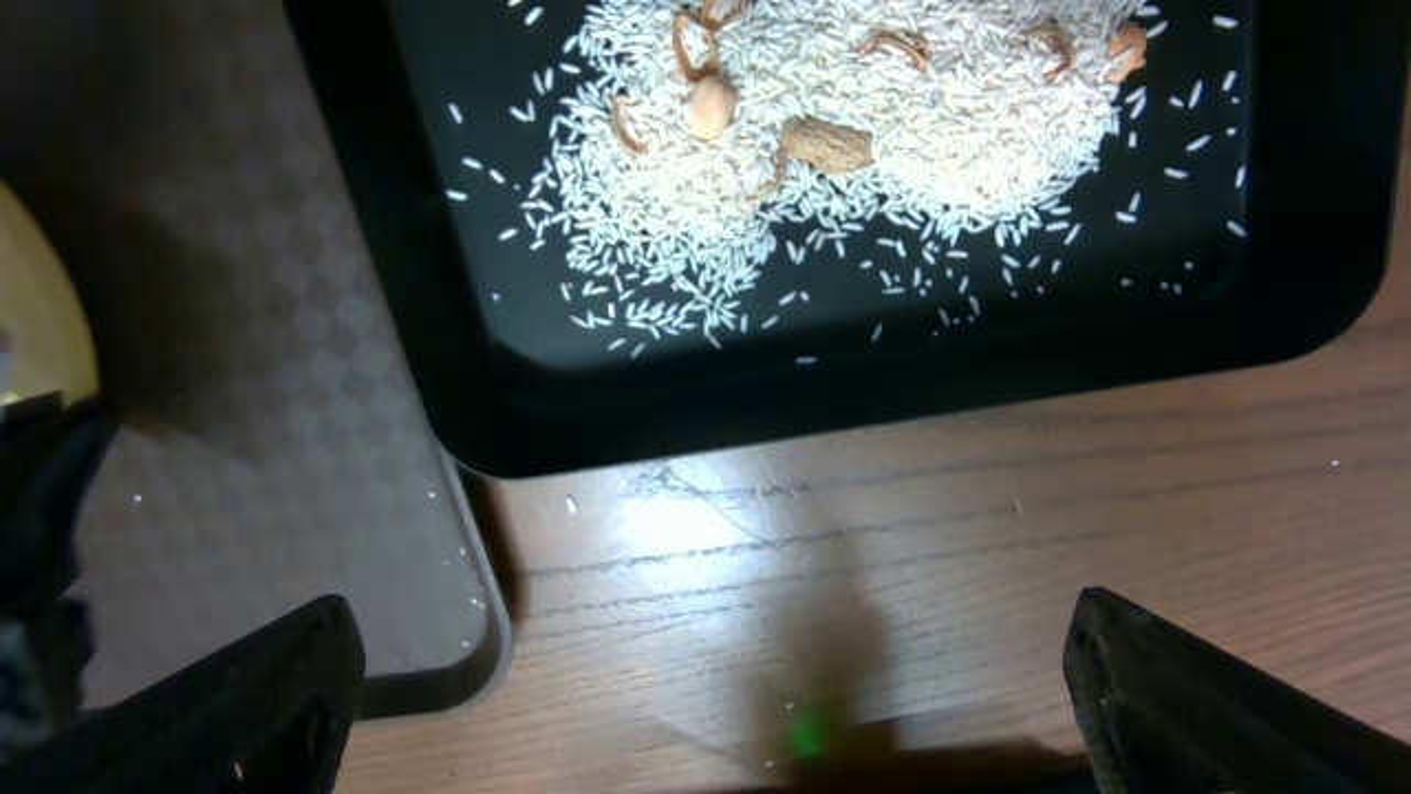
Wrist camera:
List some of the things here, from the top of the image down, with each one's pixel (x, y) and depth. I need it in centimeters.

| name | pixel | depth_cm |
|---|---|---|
| brown nut | [1127, 45] | 20.5 |
| brown nut | [713, 102] | 21.6 |
| black tray | [1248, 221] | 22.0 |
| gray tray | [276, 451] | 27.6 |

